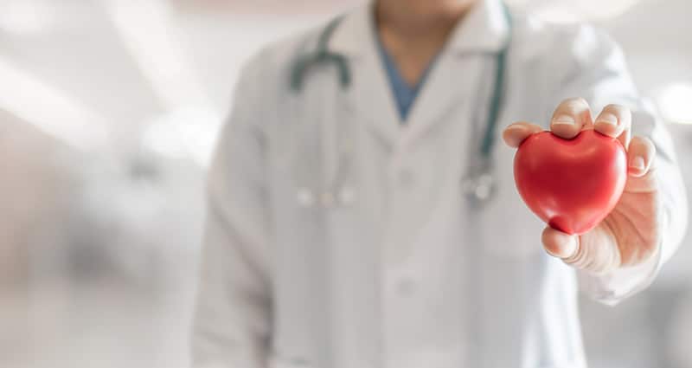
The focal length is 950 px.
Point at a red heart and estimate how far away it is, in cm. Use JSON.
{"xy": [571, 178], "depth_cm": 62.2}
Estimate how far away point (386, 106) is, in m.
0.883
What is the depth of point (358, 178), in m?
0.892
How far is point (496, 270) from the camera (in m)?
0.848
